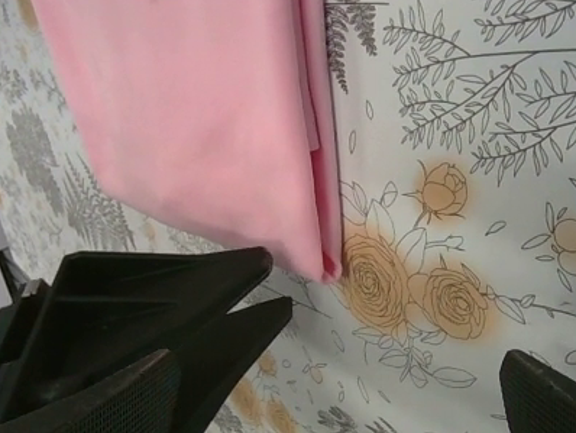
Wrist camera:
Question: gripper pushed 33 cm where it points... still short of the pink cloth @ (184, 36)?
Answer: No

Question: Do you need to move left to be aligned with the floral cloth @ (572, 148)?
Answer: No

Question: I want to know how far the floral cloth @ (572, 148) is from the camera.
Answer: Depth: 14.6 cm.

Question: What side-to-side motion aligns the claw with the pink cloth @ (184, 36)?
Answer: Looks like 6.4 cm to the left.

